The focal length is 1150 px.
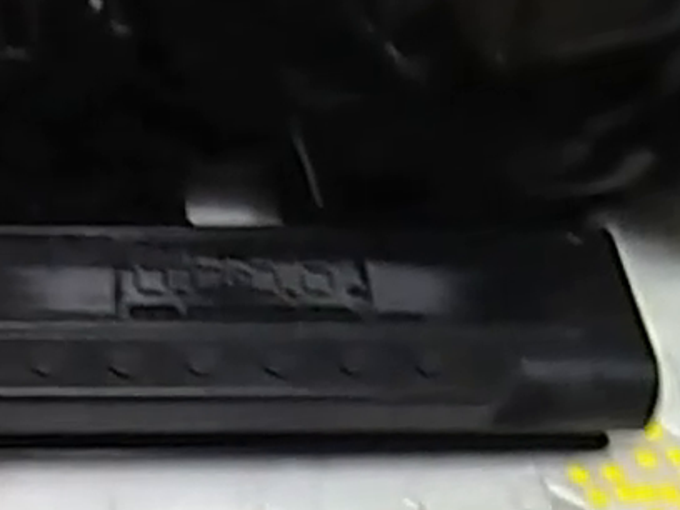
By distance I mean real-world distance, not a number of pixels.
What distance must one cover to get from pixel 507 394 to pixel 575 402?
2.1 centimetres

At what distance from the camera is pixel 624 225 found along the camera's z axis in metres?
0.422

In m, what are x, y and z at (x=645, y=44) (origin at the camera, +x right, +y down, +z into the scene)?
(0.087, -0.061, 0.356)

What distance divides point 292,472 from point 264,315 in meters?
0.048

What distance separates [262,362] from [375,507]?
0.183 ft

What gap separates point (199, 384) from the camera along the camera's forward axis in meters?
0.319

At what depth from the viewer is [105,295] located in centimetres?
33.0

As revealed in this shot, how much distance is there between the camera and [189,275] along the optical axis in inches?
13.38

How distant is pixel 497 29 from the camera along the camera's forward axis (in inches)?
13.83

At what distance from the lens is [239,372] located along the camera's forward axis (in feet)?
1.057

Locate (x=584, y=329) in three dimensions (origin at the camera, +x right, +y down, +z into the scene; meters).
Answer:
(0.072, 0.023, 0.357)

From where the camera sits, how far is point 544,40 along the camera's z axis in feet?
1.155

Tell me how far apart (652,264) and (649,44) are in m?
0.089

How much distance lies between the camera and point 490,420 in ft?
1.125

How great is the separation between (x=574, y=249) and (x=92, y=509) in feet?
0.555

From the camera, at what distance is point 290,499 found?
334mm

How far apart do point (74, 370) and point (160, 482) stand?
4.6 centimetres

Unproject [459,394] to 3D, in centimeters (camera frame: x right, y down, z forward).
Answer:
(3.3, 4.0, 33.7)
